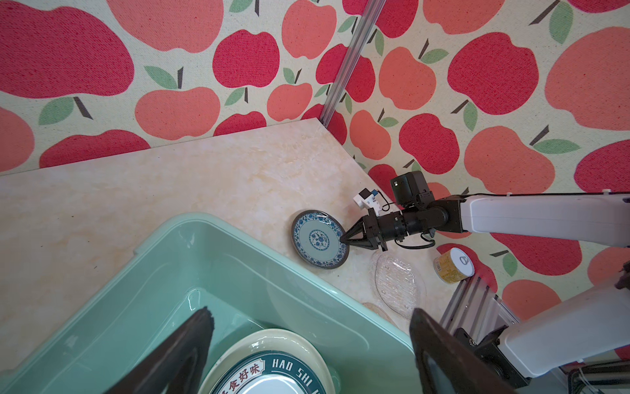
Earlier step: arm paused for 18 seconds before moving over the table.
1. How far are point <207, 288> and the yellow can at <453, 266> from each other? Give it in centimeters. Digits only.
59
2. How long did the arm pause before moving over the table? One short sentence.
The arm paused for 18 seconds.
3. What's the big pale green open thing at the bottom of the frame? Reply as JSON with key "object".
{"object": "plastic bin"}
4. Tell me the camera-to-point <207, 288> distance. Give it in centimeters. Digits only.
38
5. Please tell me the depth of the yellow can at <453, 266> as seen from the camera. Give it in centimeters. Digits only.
58
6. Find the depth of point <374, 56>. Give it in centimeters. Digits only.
71
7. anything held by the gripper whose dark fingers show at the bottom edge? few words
no, nothing held
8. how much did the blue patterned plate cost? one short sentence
The photo can't tell us what the plate cost.
